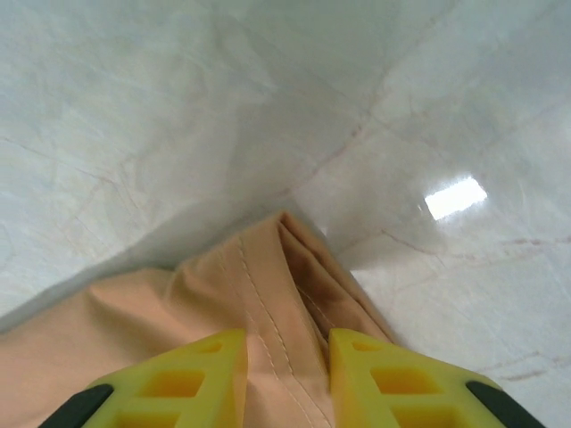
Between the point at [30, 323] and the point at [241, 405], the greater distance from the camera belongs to the point at [30, 323].
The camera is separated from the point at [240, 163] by 93 millimetres.
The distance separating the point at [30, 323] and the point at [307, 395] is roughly 102 millimetres.
